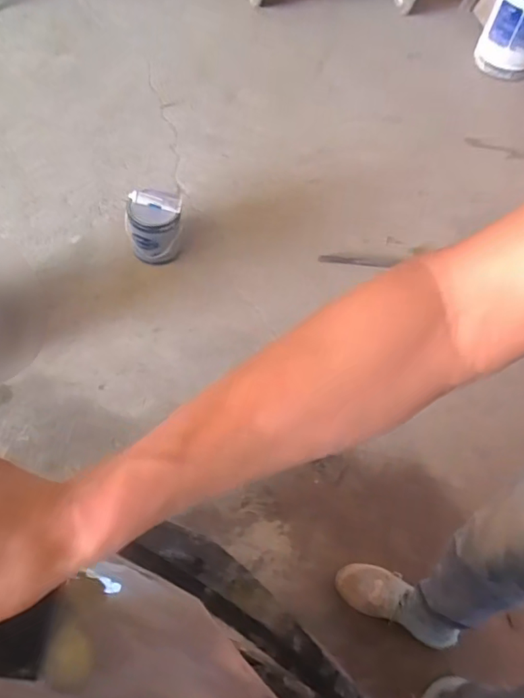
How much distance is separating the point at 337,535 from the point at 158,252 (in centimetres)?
100.8

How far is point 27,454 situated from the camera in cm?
139.7

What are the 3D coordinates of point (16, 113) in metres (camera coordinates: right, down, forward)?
(-0.894, -0.842, 1.972)

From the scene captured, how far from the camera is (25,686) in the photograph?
0.274 m

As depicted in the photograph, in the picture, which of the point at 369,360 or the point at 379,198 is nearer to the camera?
the point at 369,360

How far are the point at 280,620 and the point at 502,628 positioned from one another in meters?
0.948

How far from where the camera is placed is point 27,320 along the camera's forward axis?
1507mm

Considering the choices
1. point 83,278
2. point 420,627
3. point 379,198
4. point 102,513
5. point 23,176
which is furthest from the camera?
point 379,198

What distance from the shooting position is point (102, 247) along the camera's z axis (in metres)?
1.696

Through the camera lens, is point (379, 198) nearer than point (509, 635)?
No

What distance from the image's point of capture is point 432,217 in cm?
211.0

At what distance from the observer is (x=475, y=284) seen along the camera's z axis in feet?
0.999

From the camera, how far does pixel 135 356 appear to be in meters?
1.586

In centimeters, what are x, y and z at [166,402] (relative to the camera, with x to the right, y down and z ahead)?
(-27.9, 15.8, 149.6)

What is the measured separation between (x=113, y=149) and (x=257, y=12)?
38.29 inches

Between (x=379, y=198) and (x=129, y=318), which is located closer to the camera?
(x=129, y=318)

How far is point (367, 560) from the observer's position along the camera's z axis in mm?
1309

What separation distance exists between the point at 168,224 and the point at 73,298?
0.364 m

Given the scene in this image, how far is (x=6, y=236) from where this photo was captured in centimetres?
182.7

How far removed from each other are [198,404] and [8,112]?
2082 mm

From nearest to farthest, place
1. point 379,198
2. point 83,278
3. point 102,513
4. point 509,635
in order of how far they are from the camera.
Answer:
1. point 102,513
2. point 509,635
3. point 83,278
4. point 379,198

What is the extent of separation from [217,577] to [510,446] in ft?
3.461

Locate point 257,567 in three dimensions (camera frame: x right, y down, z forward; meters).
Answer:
(-0.012, 0.542, 1.248)
